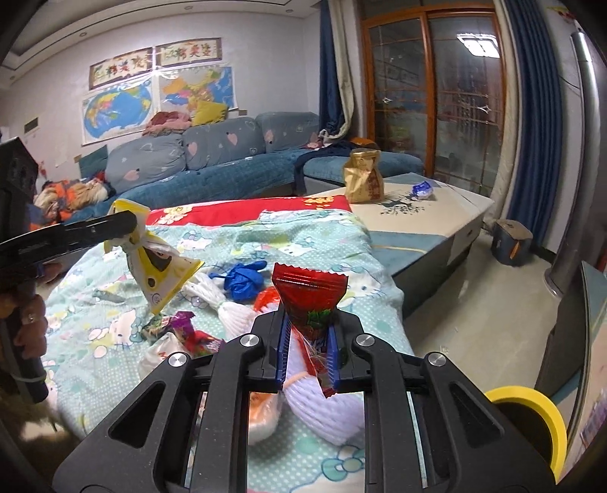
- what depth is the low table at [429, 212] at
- 0.951 m
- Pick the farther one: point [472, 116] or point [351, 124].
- Point [351, 124]
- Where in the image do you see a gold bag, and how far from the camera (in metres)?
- [362, 180], 1.003 m
